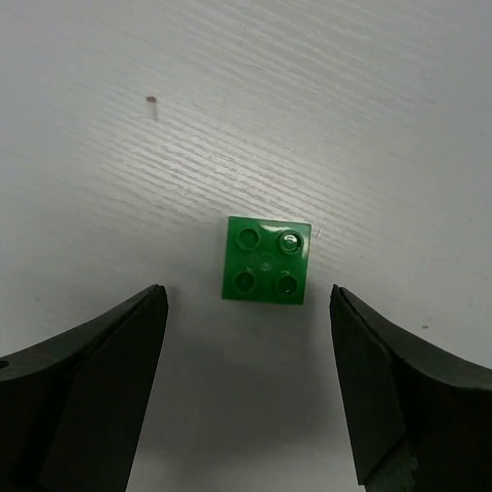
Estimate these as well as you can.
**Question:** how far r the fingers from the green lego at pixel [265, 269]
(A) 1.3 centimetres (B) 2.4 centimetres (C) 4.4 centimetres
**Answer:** A

